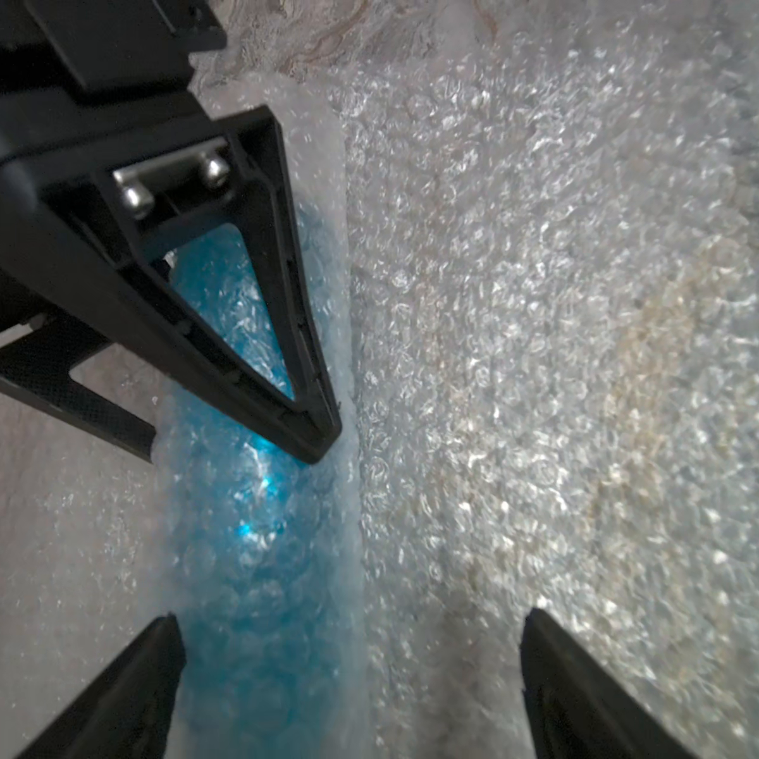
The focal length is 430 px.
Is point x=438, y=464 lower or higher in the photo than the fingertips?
higher

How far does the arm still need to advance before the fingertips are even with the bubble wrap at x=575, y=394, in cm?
6.2 centimetres

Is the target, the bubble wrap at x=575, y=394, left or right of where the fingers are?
right

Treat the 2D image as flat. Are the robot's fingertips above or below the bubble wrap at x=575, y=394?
below

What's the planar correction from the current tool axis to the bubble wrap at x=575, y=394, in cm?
7.4 centimetres to the right, then 2.3 centimetres up

